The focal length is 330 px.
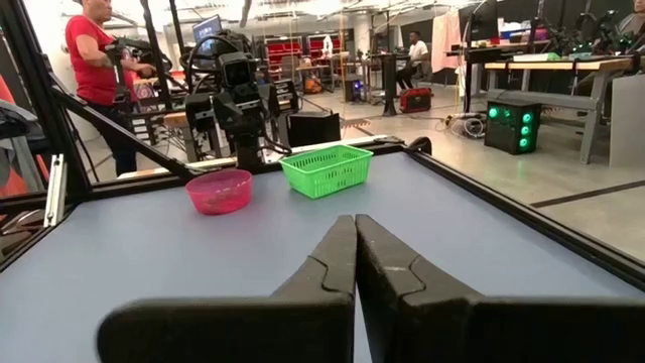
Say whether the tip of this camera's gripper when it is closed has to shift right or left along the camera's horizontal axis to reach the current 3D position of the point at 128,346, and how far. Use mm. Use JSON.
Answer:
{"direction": "left", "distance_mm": 32}

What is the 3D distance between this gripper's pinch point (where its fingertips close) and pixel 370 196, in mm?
472

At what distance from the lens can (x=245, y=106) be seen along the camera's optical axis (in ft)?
1.859

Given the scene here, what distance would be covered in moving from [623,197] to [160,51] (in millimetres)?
2955

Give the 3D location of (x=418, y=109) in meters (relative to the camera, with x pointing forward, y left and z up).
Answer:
(4.939, -1.483, 1.062)

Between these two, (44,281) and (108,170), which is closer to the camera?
(44,281)

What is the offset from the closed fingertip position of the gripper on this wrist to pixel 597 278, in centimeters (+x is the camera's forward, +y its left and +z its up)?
(21.9, -26.9, -8.2)

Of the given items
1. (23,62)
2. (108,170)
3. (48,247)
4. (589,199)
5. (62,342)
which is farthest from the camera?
(108,170)

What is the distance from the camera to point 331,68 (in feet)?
15.177

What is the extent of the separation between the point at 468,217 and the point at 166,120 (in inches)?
74.01

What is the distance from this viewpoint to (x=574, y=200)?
211.3 cm

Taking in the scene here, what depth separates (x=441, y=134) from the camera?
3.899 m

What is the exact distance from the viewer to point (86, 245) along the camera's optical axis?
505 mm

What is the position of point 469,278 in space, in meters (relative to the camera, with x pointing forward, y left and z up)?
(0.347, -0.158, -0.106)

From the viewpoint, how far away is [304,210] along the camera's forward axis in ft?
1.782

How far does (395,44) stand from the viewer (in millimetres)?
4613

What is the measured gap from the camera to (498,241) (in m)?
0.406

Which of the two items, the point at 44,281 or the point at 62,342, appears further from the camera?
the point at 44,281

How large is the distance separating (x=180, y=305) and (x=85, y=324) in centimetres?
40.3

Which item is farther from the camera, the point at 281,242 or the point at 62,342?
the point at 281,242

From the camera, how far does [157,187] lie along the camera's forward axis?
0.712 m

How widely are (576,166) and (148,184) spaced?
3109mm

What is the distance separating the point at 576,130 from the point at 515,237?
3.660 meters

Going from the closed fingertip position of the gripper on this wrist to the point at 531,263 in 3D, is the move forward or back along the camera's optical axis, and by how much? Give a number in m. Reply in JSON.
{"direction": "forward", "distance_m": 0.251}

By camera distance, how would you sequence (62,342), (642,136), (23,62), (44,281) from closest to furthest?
(62,342)
(44,281)
(23,62)
(642,136)

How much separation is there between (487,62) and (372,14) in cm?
168.7

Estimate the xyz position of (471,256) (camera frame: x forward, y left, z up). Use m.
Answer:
(0.383, -0.177, -0.090)
